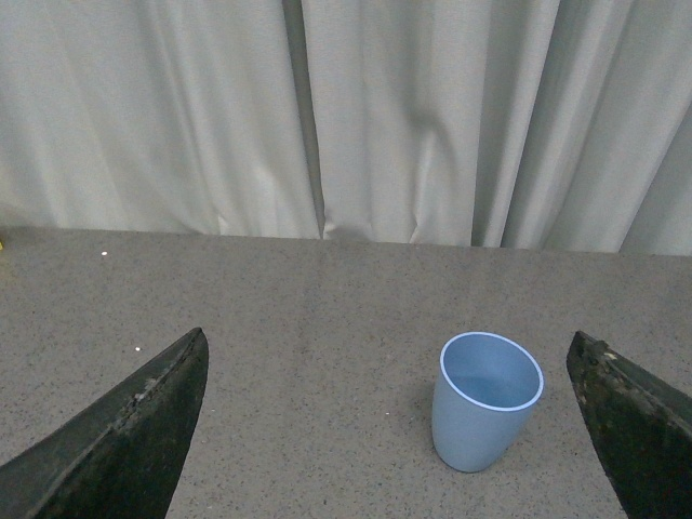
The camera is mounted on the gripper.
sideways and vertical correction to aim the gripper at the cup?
Move the gripper 11.5 centimeters right and 21.4 centimeters down.
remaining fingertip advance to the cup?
19.3 centimeters along the approach axis.
